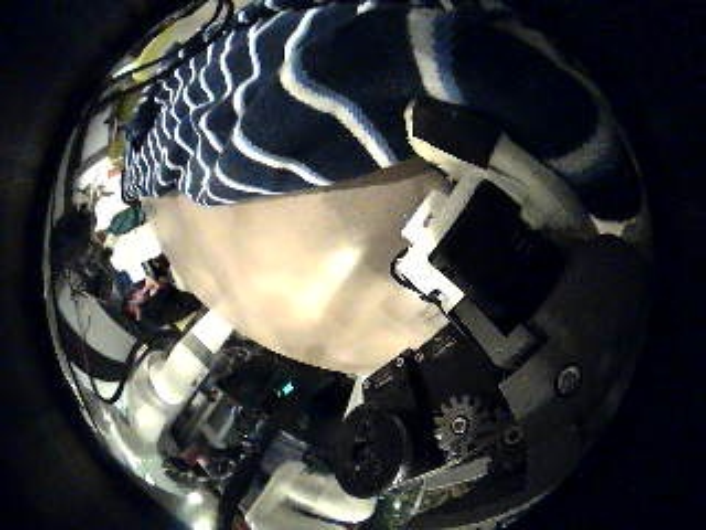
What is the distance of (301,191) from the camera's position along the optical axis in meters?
0.10

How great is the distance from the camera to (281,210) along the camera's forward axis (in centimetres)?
11.6

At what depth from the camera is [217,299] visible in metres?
0.26

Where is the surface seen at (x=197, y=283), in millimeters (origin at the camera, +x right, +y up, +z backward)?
(-307, -47, -266)

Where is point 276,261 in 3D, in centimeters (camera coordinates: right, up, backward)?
(-6.4, -0.1, -14.5)

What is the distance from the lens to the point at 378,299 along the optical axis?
0.424ft

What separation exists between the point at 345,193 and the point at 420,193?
0.141ft

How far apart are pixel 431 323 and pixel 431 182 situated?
0.356 ft

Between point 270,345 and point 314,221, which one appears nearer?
point 314,221

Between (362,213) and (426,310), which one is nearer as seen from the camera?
(362,213)

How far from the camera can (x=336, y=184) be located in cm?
9.4

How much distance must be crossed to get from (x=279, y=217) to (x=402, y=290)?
0.353 ft

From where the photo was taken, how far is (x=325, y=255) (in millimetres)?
123

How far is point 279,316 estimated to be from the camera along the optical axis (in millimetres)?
197

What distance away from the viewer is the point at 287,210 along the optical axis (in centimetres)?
11.4

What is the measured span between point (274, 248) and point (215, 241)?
0.10 m

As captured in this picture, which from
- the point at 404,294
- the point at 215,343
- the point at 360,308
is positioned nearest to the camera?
the point at 404,294

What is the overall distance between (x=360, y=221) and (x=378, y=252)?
0.02m

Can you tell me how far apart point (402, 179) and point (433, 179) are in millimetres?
16

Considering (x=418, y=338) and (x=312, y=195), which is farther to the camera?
(x=418, y=338)

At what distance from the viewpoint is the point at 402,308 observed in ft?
0.41

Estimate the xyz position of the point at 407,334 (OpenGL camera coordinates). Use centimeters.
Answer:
(5.5, -6.8, -14.0)

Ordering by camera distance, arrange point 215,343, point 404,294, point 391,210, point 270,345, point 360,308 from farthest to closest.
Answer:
1. point 215,343
2. point 270,345
3. point 360,308
4. point 404,294
5. point 391,210
